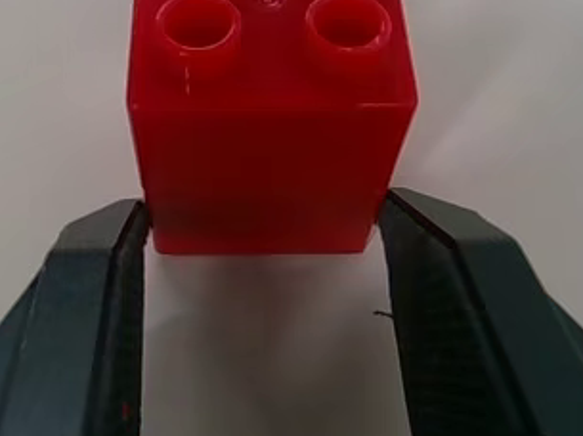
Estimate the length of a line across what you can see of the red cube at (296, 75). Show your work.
Physical span ≈ 3.0 cm
Edge pixels: (129, 75), (413, 75)
Span in the image = 413 - 129 = 284 px
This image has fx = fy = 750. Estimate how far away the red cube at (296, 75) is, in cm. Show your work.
Distance from the camera = focal length * physical span / span in the image = 750 * 3.0 / 284 = 7.9 cm
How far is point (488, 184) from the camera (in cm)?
12.1
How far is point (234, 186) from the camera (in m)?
0.09
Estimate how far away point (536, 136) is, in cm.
12.6
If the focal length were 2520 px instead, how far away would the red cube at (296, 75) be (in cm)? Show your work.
Distance from the camera = focal length * physical span / span in the image = 2520 * 3.0 / 284 = 26.6 cm
